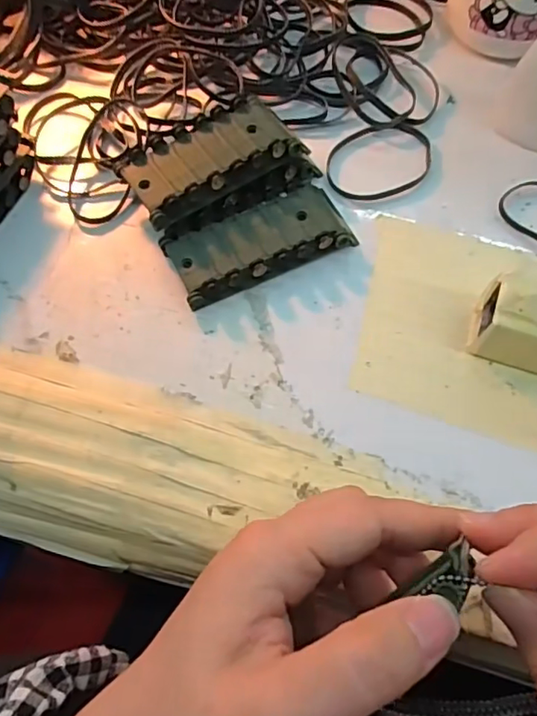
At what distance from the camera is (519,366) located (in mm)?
275

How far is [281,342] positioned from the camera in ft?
0.918

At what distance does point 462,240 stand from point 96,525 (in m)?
0.236

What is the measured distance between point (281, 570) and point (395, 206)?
22.2cm

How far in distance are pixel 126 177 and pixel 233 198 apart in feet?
0.184

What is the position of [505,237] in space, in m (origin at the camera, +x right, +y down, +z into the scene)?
(0.131, -0.066, 0.311)

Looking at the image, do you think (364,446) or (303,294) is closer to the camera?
(364,446)

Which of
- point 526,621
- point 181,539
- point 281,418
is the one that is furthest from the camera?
point 281,418

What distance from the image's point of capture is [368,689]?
0.135m

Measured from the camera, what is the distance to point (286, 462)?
0.254 metres

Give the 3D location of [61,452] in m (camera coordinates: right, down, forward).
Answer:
(-0.090, 0.041, 0.245)

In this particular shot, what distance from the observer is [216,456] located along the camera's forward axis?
0.252 meters

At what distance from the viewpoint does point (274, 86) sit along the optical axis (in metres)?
0.344

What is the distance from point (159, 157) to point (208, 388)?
0.124 m

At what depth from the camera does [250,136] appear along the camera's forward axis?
298 mm

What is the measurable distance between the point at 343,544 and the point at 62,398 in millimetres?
148

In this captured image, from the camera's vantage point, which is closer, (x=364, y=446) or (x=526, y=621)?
(x=526, y=621)

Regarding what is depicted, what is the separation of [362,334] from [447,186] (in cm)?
11.2

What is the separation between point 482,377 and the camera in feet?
0.897

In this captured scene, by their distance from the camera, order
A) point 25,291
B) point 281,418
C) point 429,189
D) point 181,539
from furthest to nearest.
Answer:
1. point 429,189
2. point 25,291
3. point 281,418
4. point 181,539

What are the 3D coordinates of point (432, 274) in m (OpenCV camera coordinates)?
(0.087, -0.044, 0.300)

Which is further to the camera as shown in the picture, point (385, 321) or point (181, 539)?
point (385, 321)

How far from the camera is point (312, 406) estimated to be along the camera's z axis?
26.5 cm
